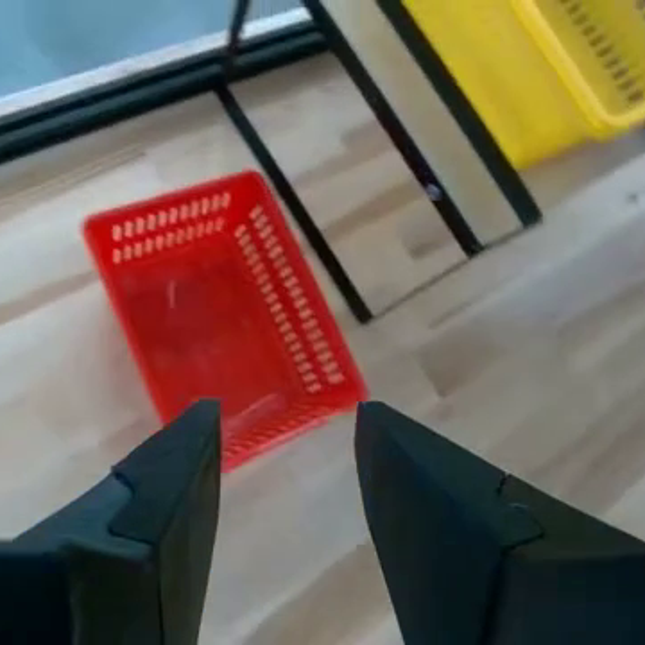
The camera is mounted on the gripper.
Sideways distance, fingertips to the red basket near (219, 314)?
2.9 cm to the left.
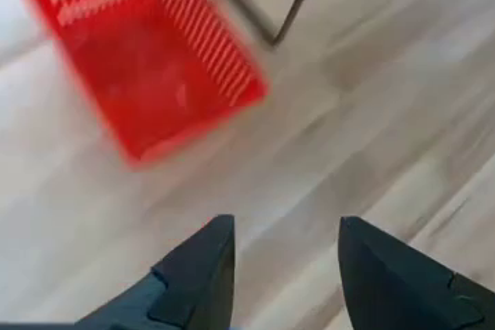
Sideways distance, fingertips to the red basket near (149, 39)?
9.8 cm to the left.
